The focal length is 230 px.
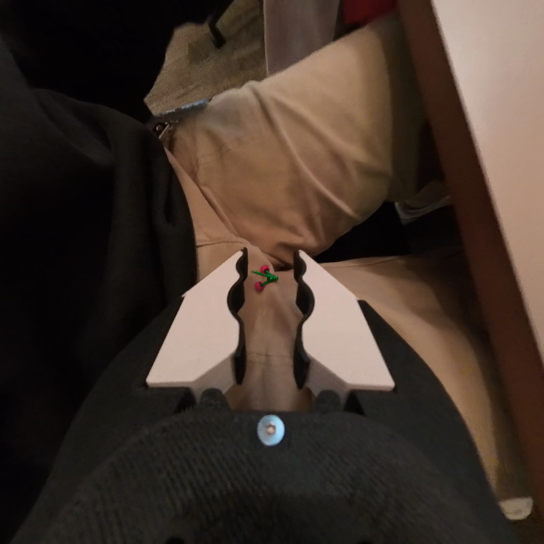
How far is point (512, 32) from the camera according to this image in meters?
0.10

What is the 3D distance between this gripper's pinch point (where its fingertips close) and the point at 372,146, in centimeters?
13.1

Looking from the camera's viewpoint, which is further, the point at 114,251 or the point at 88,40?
the point at 88,40

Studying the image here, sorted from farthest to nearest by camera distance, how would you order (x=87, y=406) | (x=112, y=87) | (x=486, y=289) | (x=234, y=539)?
(x=112, y=87)
(x=486, y=289)
(x=87, y=406)
(x=234, y=539)

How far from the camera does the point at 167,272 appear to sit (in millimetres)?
151

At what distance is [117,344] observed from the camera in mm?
126

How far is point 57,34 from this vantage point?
162mm

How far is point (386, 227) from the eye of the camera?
0.868ft

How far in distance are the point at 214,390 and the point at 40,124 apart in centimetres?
15.0

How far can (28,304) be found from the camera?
10.7 cm

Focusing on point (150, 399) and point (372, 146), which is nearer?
point (150, 399)

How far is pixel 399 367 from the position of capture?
0.07 metres

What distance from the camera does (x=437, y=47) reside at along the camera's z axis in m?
0.11

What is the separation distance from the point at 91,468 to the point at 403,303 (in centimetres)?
17.8

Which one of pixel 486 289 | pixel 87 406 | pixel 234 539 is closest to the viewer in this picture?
pixel 234 539

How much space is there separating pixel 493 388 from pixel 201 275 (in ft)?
0.60

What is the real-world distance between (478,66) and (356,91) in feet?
0.33

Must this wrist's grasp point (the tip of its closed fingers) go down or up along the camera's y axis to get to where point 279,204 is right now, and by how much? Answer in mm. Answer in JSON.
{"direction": "up", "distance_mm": 47}

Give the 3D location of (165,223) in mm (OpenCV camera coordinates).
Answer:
(-72, -33, 156)

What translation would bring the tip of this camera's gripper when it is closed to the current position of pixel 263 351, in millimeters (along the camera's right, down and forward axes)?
(-6, 71, 11)

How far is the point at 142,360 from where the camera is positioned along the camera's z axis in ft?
0.23

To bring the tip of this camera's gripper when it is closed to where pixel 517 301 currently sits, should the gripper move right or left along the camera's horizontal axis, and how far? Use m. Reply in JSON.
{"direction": "right", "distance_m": 0.095}

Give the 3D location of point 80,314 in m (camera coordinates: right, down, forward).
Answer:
(-0.104, 0.023, 0.123)

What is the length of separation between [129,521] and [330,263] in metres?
0.22

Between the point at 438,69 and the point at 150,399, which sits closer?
the point at 150,399

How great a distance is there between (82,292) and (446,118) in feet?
0.69

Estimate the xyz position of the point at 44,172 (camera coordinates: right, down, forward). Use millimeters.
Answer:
(-109, -48, 109)
